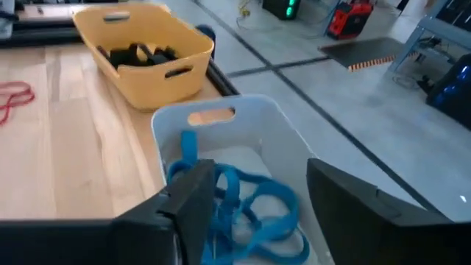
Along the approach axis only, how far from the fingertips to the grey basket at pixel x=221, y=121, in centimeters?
17.7 cm forward.
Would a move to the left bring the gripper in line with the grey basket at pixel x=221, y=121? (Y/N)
Y
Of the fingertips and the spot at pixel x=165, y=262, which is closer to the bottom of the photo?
The spot at pixel x=165, y=262.
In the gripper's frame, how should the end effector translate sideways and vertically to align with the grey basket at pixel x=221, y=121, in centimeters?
2.8 cm left and 3.3 cm down.
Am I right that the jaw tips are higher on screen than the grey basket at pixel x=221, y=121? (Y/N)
N.
